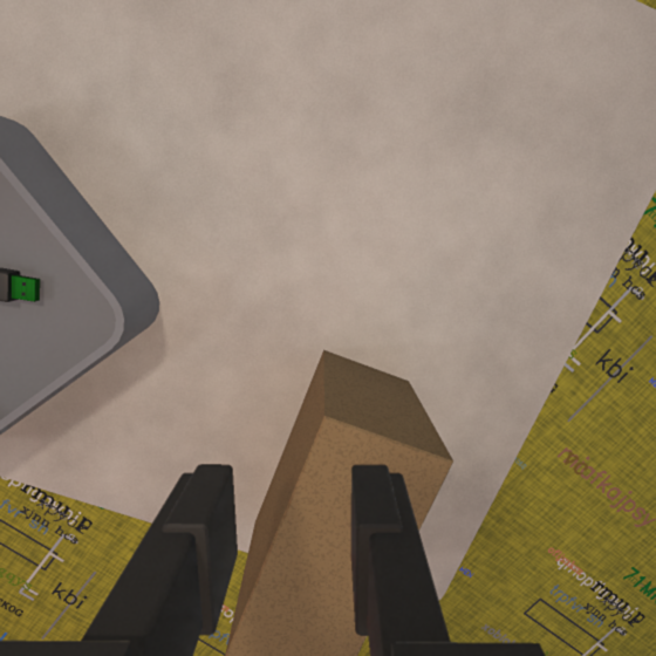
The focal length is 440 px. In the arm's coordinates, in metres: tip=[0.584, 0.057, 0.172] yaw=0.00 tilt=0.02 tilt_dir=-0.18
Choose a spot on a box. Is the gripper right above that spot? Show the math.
Box: at (318, 508)
Spot straight below the gripper: (309, 353)
Gap right in the picture ≈ 0.006 m
Gap up in the picture ≈ -0.036 m
Picture right, in the arm's axes = (cos(yaw), sin(yaw)) = (cos(0.00), sin(0.00)) = (1.000, 0.000)
Picture up, in the arm's axes = (-sin(yaw), cos(yaw)) = (0.000, 1.000)
Move = gap right × picture right + gap up × picture up = 0.006 × (1.000, 0.000) + (-0.036) × (0.000, 1.000) = (0.006, -0.036) m
Goal = tip + move = (0.584, 0.057) + (0.006, -0.036) = (0.590, 0.021) m
Length of the move = √(0.006² + (-0.036)²) = 0.036 m
Lined up (within 0.02 m)? 0.036 ≥ 0.02, so no
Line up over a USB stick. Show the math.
USB stick: at (18, 286)
Spot straight below the gripper: (309, 353)
Gap right in the picture ≈ -0.149 m
Gap up in the picture ≈ 0.041 m
Picture right, in the arm's axes = (cos(yaw), sin(yaw)) = (cos(0.00), sin(0.00)) = (1.000, 0.000)
Picture up, in the arm's axes = (-sin(yaw), cos(yaw)) = (0.000, 1.000)
Move = gap right × picture right + gap up × picture up = -0.149 × (1.000, 0.000) + 0.041 × (0.000, 1.000) = (-0.149, 0.041) m
Goal = tip + move = (0.584, 0.057) + (-0.149, 0.041) = (0.435, 0.098) m
Length of the move = √((-0.149)² + 0.041²) = 0.155 m
Lined up to begin with (within 0.02 m)? 0.155 ≥ 0.02, so no
